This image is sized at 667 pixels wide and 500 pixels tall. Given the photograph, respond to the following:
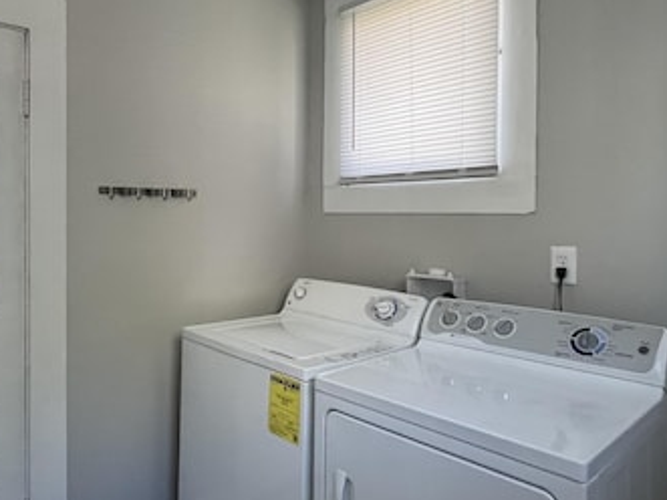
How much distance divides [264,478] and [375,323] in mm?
669

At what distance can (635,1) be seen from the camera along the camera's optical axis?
5.24 ft

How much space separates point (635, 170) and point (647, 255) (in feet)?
0.83

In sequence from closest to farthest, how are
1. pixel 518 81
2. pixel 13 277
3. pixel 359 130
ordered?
pixel 13 277 < pixel 518 81 < pixel 359 130

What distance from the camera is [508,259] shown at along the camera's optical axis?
1.88m

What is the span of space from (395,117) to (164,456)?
1696 mm

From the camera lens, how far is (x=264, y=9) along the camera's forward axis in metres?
2.24

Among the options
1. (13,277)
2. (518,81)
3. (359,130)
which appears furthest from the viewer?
(359,130)

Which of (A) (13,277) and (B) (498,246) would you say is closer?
(A) (13,277)

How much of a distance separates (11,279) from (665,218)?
2019 millimetres

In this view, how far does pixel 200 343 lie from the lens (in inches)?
72.5

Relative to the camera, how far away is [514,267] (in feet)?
6.13

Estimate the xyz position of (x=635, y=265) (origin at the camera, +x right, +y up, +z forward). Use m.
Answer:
(0.87, -0.04, 1.64)

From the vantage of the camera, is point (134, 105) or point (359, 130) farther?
point (359, 130)

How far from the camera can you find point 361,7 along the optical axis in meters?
2.24

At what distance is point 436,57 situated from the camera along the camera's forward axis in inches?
80.4

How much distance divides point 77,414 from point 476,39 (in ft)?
6.59

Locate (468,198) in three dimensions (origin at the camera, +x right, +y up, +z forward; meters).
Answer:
(0.48, 0.20, 1.95)

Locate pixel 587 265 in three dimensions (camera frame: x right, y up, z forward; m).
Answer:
(0.78, -0.04, 1.73)

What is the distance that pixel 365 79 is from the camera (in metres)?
2.27

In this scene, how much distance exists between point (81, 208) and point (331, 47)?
4.57ft

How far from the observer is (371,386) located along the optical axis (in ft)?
4.45

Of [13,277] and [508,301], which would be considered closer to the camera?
[13,277]
